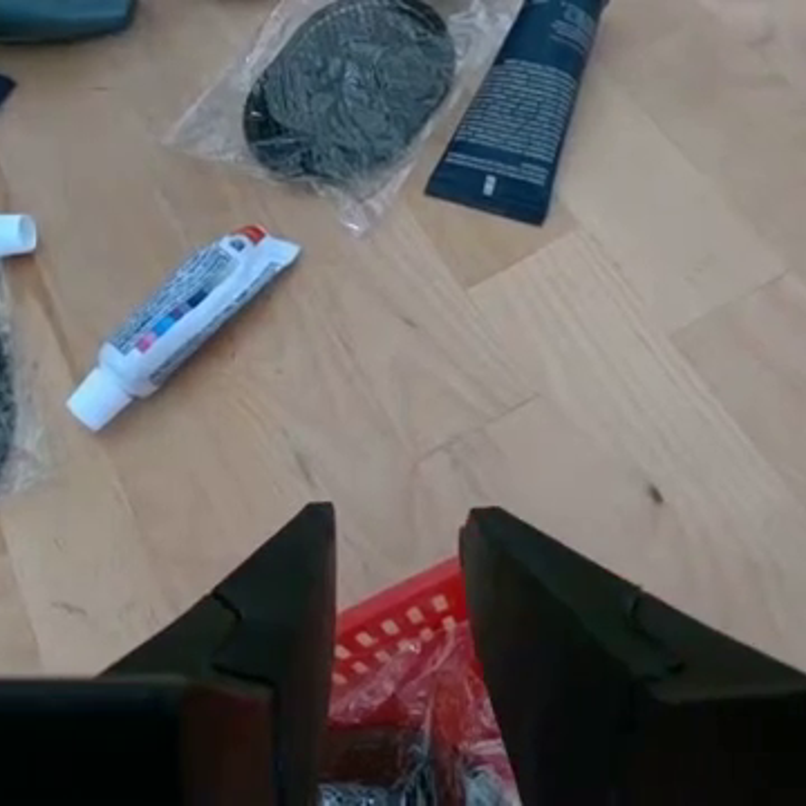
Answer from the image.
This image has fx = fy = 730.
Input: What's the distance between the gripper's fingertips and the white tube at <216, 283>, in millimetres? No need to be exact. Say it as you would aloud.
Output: One hundred seventy-three millimetres
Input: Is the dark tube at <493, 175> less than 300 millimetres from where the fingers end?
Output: Yep
